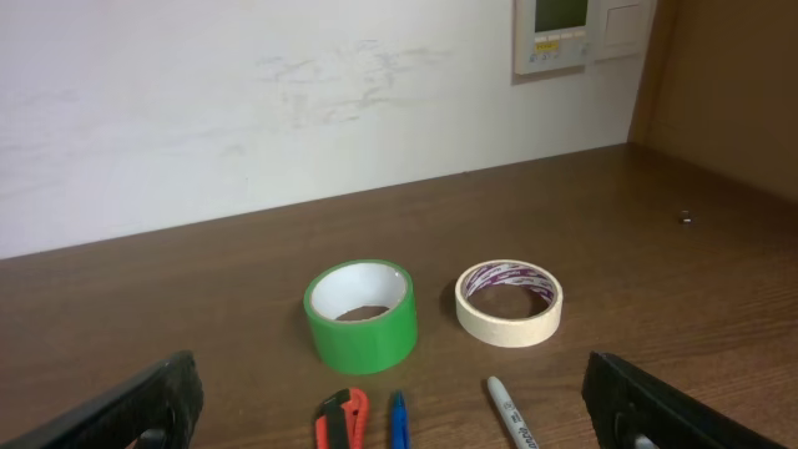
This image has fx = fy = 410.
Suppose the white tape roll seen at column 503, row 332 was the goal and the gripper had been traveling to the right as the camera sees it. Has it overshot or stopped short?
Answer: Stopped short.
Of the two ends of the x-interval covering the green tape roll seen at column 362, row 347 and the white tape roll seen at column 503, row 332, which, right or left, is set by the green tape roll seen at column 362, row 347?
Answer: Left.
